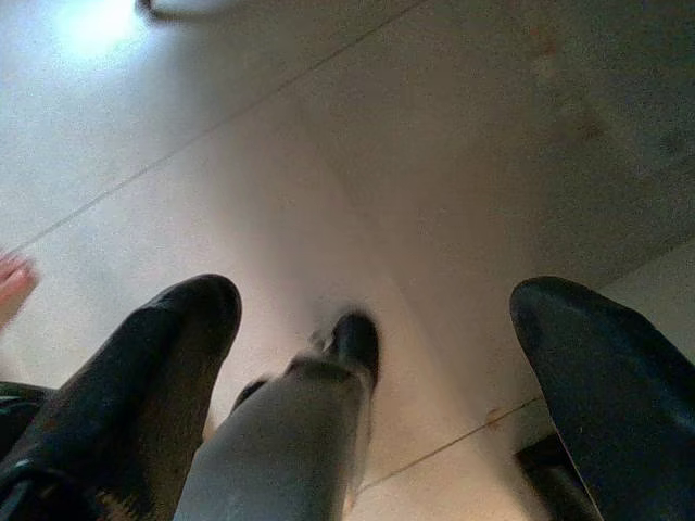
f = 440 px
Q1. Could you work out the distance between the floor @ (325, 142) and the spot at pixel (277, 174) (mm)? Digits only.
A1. 80

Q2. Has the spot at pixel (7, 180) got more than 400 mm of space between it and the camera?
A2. Yes

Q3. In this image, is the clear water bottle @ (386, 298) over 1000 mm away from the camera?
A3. Clear water bottle not visible

